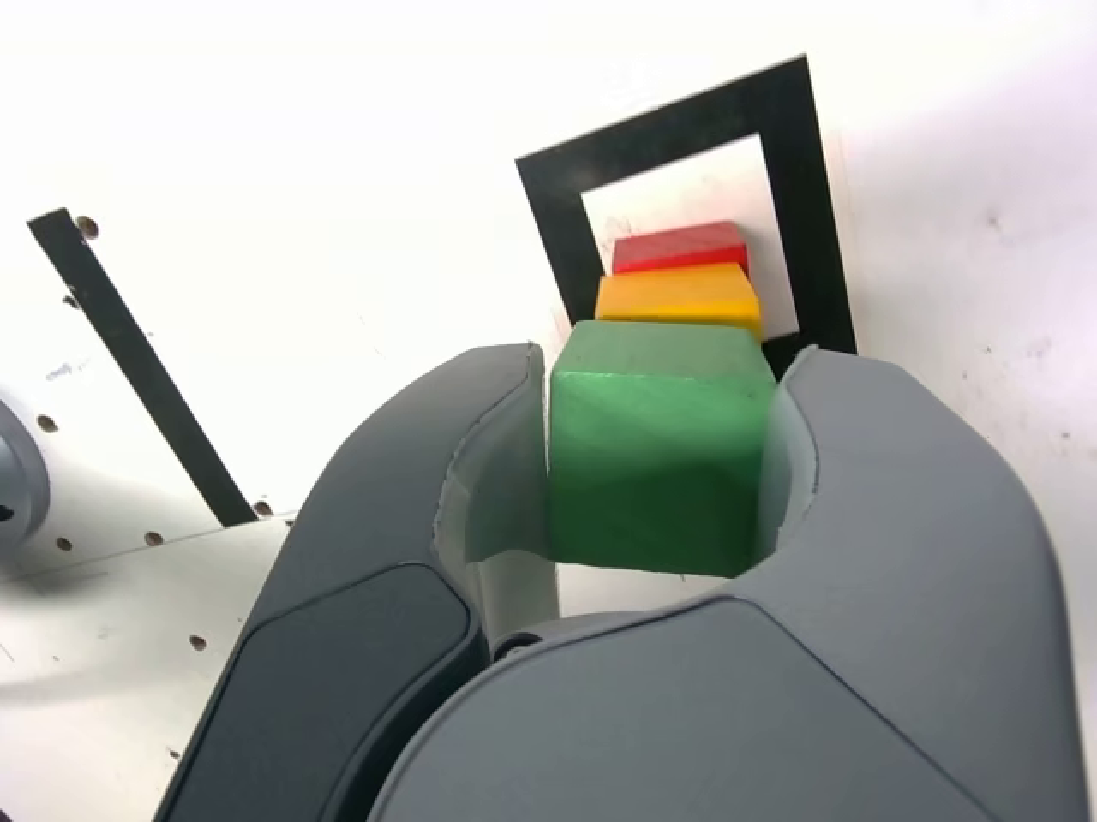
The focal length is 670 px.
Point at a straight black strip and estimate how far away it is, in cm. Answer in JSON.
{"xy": [55, 230], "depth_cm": 25.9}
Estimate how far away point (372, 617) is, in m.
0.07
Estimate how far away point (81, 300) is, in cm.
27.1
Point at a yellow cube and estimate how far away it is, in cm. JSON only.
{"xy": [707, 295], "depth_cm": 16.1}
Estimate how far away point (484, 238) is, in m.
0.24
